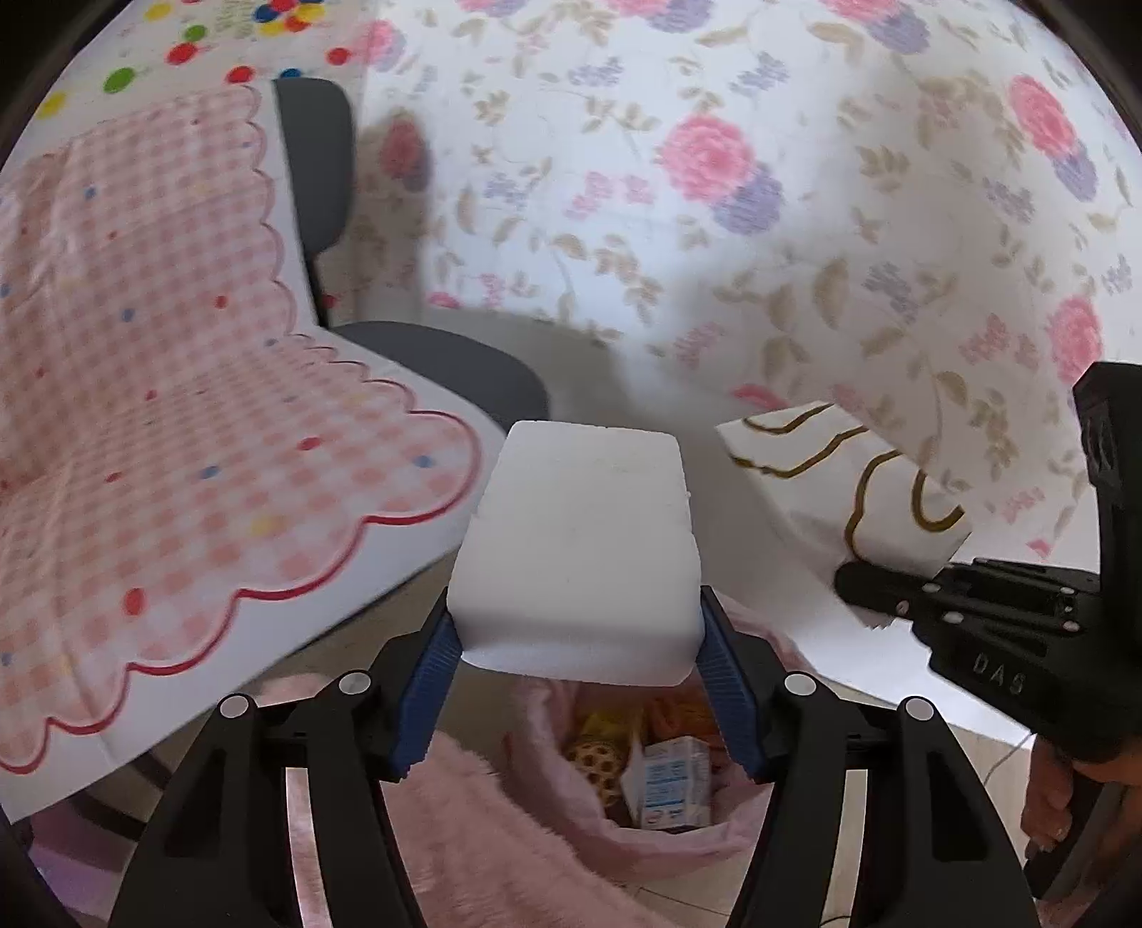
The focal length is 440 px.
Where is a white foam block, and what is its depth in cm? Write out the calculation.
Location: (582, 543)
Edge pixels: (463, 541), (699, 564)
Size in pixels = sqrt((699 - 463)^2 + (564 - 541)^2) = 237 px
Real size: about 6.5 cm
Depth = focal length * real size / size in pixels = 440 * 6.5 / 237 = 12.1 cm
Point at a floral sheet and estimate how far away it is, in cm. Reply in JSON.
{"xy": [750, 179], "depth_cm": 36.1}
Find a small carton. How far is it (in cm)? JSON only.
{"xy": [671, 782], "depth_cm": 37.6}
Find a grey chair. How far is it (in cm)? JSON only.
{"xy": [443, 365], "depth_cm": 32.9}
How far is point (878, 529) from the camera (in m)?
0.146
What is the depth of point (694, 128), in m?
0.353
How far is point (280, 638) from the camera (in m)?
0.157
